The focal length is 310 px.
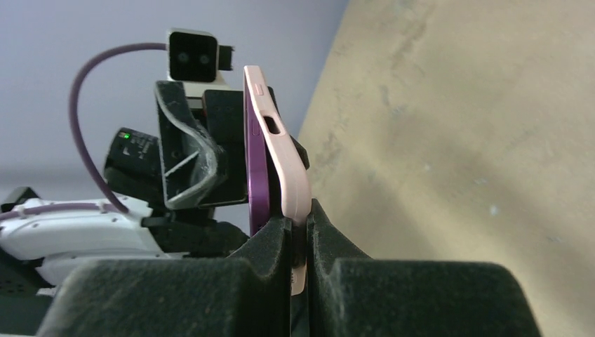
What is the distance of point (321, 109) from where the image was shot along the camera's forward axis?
543 millimetres

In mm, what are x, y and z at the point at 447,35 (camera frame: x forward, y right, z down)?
(260, 124, -119)

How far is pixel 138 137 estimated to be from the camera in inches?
11.71

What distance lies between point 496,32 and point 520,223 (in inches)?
5.31

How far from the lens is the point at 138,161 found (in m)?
0.29

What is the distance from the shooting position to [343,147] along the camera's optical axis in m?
0.41

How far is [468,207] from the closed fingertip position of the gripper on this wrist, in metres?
0.12

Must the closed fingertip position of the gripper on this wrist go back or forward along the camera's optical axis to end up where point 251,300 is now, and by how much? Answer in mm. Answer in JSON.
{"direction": "back", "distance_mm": 112}

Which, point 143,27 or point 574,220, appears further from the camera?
point 143,27

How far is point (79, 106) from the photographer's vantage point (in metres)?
0.59

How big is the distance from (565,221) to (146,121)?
0.67 m

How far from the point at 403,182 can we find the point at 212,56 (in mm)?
206

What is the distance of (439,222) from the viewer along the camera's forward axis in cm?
21.7

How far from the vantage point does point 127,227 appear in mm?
351

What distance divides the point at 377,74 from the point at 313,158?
190 millimetres

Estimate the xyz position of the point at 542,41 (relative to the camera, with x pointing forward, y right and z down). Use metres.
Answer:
(0.176, 0.140, -0.077)

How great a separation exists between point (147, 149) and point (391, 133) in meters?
0.24

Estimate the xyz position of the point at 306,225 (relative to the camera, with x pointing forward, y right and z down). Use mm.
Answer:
(108, 1, 18)

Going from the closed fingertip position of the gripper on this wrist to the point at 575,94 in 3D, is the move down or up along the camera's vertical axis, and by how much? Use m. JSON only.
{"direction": "up", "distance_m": 0.055}

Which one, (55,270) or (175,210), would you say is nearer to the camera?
(175,210)

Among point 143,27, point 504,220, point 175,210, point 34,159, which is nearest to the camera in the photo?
point 504,220

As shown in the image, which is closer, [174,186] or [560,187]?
[560,187]

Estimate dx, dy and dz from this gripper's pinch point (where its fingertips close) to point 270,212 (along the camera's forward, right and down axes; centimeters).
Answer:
(-3.0, -1.1, 0.0)

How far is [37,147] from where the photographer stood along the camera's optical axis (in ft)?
2.02

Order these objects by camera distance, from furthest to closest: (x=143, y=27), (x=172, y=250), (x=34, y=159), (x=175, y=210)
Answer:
(x=34, y=159), (x=143, y=27), (x=172, y=250), (x=175, y=210)

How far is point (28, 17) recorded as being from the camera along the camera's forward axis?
1.697 ft

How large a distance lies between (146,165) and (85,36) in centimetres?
42.1
